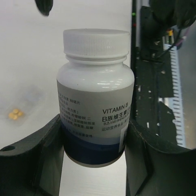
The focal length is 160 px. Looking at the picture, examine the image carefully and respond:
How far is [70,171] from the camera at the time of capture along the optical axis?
319 mm

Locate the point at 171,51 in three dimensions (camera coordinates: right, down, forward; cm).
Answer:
(21.8, -13.8, 47.3)

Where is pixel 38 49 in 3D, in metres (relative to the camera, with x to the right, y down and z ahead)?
(-0.148, -0.121, 0.398)

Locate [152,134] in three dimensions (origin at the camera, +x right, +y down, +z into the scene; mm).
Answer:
(32, 22, 94)

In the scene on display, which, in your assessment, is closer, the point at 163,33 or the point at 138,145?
the point at 138,145

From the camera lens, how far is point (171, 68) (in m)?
0.45

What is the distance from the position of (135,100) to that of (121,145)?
29.8 cm

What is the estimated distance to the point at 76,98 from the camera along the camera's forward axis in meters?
0.09

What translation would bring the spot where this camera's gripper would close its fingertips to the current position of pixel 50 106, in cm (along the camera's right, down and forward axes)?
(-10.2, 0.0, 20.7)

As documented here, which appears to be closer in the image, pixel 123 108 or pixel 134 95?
pixel 123 108

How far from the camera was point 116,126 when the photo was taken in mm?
100

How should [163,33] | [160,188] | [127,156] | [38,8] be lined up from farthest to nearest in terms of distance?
[163,33] > [127,156] > [38,8] > [160,188]

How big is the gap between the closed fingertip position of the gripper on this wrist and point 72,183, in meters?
0.23

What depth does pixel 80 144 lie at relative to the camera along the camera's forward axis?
0.341 feet

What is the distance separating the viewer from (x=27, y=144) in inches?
3.17

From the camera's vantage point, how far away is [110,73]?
88mm

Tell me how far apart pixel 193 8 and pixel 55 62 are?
0.35 m

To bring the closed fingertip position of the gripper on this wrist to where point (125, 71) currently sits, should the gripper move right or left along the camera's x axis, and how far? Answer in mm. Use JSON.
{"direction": "right", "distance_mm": 20}

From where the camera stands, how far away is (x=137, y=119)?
383 millimetres

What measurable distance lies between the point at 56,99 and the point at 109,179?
0.20 m

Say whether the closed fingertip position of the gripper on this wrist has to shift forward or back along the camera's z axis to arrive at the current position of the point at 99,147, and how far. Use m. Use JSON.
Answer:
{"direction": "back", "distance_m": 0.046}

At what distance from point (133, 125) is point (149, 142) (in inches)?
1.14

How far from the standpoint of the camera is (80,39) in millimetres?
80

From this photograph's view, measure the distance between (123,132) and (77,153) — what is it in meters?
0.03

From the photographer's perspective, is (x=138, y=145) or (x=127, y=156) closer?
(x=138, y=145)

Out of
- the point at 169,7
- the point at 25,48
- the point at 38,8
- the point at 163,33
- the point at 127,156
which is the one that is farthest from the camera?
the point at 163,33

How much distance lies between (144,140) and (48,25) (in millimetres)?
436
